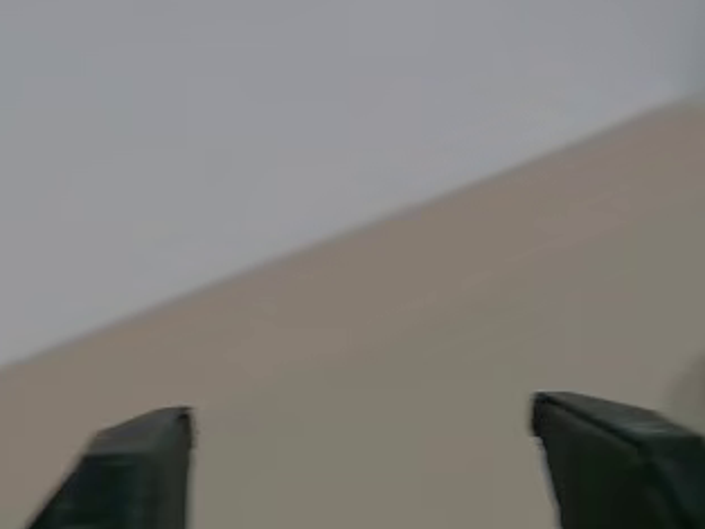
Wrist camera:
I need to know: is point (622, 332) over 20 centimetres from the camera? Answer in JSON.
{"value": true}
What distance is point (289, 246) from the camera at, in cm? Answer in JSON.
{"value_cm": 74.6}
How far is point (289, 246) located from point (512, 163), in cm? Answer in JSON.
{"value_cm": 24.1}
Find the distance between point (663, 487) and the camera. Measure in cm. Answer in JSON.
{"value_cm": 7.5}
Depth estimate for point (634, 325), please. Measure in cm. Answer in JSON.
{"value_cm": 48.0}
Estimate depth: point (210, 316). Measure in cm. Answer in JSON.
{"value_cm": 60.4}
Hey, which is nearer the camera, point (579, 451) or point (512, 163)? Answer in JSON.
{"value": "point (579, 451)"}
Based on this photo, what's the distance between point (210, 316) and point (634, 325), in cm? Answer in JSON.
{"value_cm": 27.2}
